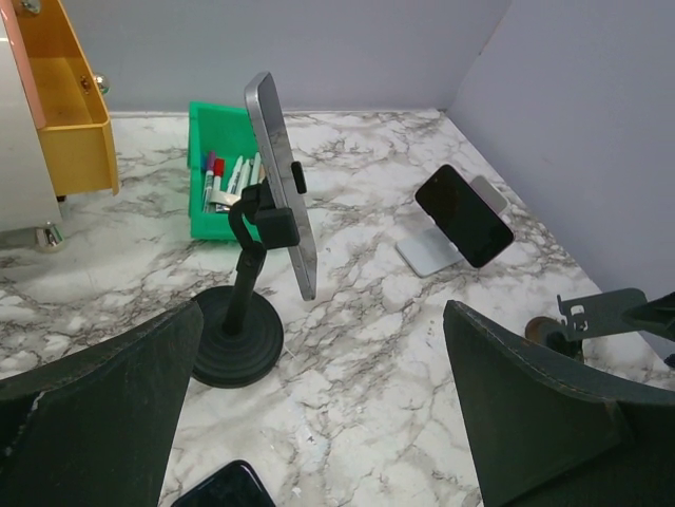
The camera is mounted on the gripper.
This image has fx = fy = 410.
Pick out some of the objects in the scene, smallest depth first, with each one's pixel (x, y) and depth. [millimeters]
- silver tablet: [262, 100], 227 mm
- yellow drawer cabinet: [76, 141], 319 mm
- black tablet stand: [243, 335], 424 mm
- marker pen: [209, 175], 549 mm
- marker pen: [232, 184], 552 mm
- green plastic bin: [227, 131], 559 mm
- marker pen: [243, 182], 561 mm
- marker pen: [219, 163], 565 mm
- black smartphone: [455, 207], 577 mm
- silver phone stand: [429, 251], 617 mm

